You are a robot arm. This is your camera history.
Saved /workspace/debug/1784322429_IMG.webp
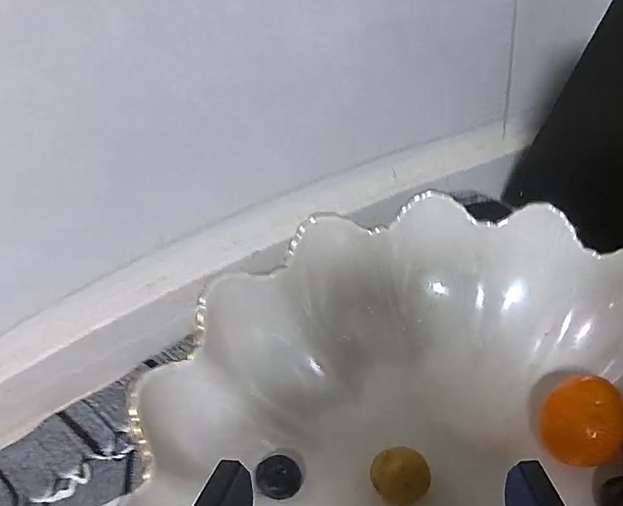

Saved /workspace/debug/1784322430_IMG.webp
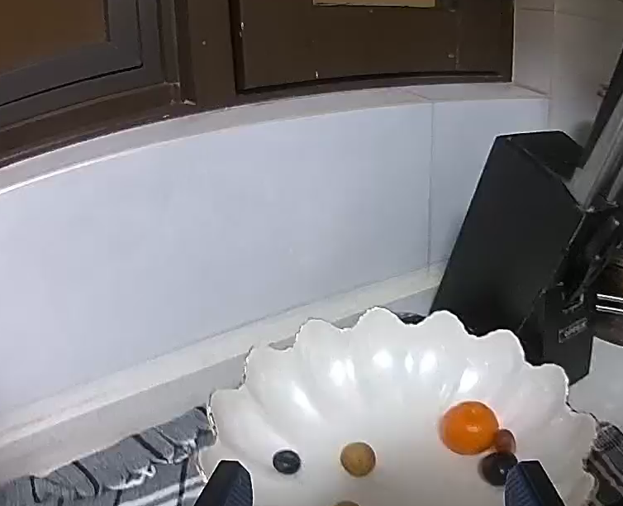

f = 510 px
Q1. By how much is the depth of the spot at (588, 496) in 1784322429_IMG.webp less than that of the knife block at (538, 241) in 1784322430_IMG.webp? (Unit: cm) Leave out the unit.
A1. 18.4

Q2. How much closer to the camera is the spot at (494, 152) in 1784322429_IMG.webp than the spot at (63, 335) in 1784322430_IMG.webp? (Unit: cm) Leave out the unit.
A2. 5.2

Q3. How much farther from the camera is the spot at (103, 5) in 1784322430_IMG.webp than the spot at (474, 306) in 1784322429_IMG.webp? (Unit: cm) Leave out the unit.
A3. 18.2

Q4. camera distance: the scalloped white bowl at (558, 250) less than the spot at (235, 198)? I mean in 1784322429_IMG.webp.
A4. yep

